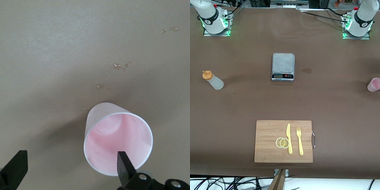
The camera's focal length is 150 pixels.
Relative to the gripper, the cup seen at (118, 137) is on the right.
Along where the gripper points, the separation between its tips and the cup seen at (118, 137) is 6.6 centimeters.
